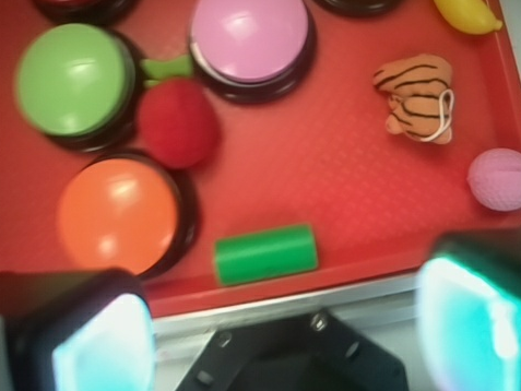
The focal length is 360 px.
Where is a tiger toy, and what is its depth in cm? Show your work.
Pixel: (418, 97)
Edges: (413, 57), (413, 140)
Size in pixels = 140 - 57 = 83 px
Actual size: about 5.7 cm
Distance from the camera = focal length * actual size / size in pixels = 360 * 5.7 / 83 = 24.7 cm
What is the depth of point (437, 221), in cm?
26.1
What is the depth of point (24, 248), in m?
0.257
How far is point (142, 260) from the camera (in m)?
0.228
